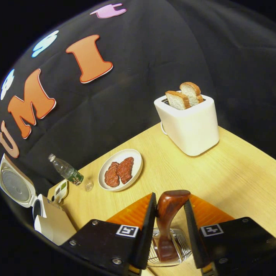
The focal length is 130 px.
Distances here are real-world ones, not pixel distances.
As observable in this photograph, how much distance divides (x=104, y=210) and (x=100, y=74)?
0.603 metres

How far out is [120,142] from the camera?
675 mm

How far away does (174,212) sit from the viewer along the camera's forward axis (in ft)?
0.344

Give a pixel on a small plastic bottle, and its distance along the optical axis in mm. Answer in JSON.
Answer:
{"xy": [67, 173], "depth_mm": 392}

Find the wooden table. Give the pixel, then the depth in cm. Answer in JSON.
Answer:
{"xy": [240, 180], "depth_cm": 18.2}

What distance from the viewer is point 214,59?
0.426 meters

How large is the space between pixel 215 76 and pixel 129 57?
46.4 centimetres

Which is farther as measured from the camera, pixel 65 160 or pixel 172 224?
pixel 65 160

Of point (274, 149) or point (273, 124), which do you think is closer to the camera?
point (273, 124)

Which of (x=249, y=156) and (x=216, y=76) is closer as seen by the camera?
(x=249, y=156)

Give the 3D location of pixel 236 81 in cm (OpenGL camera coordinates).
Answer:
(45.2, 32.8, -39.8)

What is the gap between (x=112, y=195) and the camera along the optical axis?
37.0cm

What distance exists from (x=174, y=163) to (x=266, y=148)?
1.916ft

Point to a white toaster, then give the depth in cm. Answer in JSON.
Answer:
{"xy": [190, 124], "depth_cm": 24.5}

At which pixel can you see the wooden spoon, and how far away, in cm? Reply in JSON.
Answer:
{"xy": [167, 220], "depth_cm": 10.7}

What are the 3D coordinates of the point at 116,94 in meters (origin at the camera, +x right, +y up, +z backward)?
(-0.109, 0.227, -0.548)

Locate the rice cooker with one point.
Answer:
(50,222)

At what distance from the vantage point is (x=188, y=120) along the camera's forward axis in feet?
0.783

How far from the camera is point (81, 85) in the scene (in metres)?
0.491

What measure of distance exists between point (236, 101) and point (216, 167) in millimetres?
488

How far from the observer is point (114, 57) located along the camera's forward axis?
449 mm

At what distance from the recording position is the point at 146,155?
0.442 meters

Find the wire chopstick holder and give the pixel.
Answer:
(179, 249)
